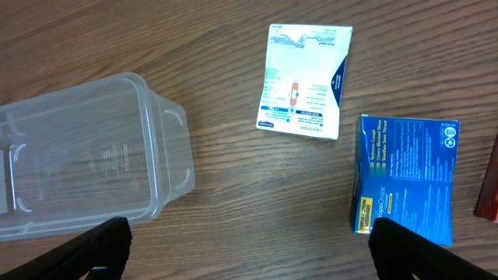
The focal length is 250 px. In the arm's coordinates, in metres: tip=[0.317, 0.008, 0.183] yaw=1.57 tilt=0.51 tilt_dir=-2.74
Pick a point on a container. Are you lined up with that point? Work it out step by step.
Container: at (96, 151)
Going straight down, the gripper lands at: (284, 176)
Gap right in the picture ≈ -0.257 m
Gap up in the picture ≈ 0.028 m
Picture right, in the arm's axes = (cos(yaw), sin(yaw)) = (cos(1.57), sin(1.57)) = (0.001, 1.000)
Picture up, in the arm's axes = (-sin(yaw), cos(yaw)) = (-1.000, 0.001)
Move = gap right × picture right + gap up × picture up = -0.257 × (0.001, 1.000) + 0.028 × (-1.000, 0.001) = (-0.028, -0.257) m
Target = tip + move = (0.317, 0.008) + (-0.028, -0.257) = (0.289, -0.249) m
Distance to move = √((-0.028)² + (-0.257)²) = 0.259 m
Lined up (within 0.02 m)? 0.259 ≥ 0.02, so no
